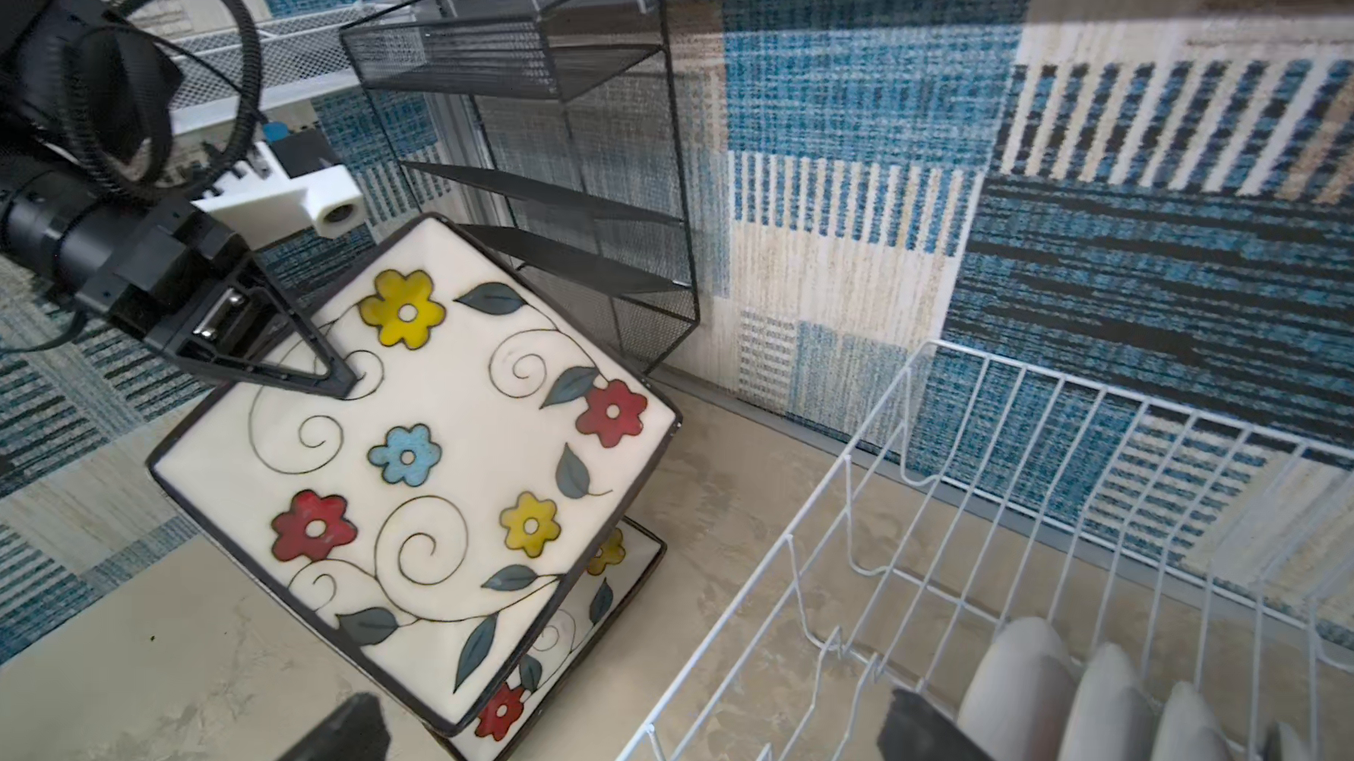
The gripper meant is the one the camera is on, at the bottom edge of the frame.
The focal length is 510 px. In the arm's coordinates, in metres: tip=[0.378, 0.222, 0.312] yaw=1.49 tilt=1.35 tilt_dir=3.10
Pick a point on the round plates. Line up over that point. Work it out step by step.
Round plates: at (1097, 745)
Where the gripper would land: below the picture
Offset right in the picture ≈ 0.145 m
Offset up in the picture ≈ 0.034 m
Picture right, in the arm's axes = (cos(yaw), sin(yaw)) = (cos(1.49), sin(1.49)) = (0.081, 0.997)
Picture up, in the arm's axes = (-sin(yaw), cos(yaw)) = (-0.997, 0.081)
Move = offset right × picture right + offset up × picture up = 0.145 × (0.081, 0.997) + 0.034 × (-0.997, 0.081) = (-0.022, 0.147) m
New position = tip + move = (0.378, 0.222) + (-0.022, 0.147) = (0.356, 0.369) m
Length of the move = √((-0.022)² + 0.147²) = 0.149 m
Lined up before the move (within 0.02 m)? 0.149 ≥ 0.02, so no
